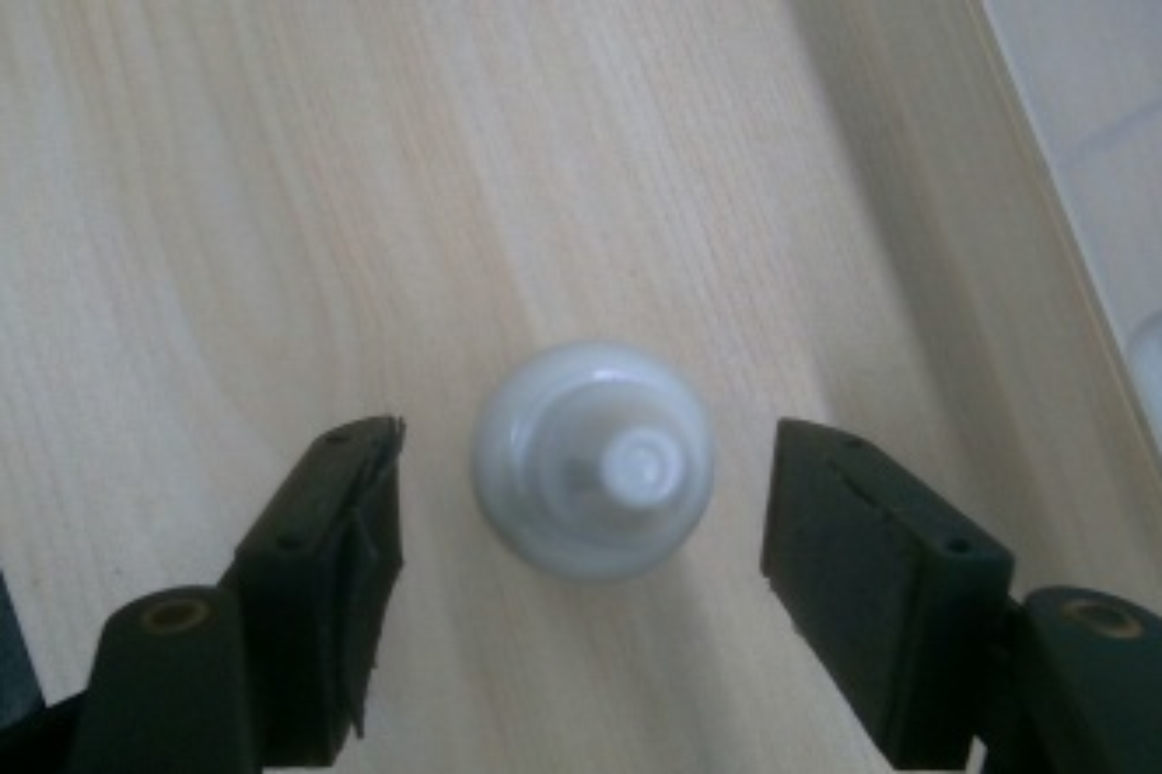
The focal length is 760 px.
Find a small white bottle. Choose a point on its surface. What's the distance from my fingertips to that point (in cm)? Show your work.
Where the fingertips would meet: pixel (573, 464), depth ≈ 11.2 cm
Small white bottle: pixel (593, 450), depth ≈ 14.1 cm
Ahead = object depth - fingertip depth = 14.1 - 11.2 = 2.9 cm
Right of the fingertips ≈ 0.6 cm
Down from the fingertips ≈ -0.1 cm
Total distance = sqrt(ahead^2 + right^2 + down^2) = sqrt(2.9^2 + 0.6^2 + (-0.1)^2) = 3.0 cm
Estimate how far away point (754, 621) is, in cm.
14.1
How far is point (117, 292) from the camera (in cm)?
14.2
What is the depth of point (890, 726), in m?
0.074
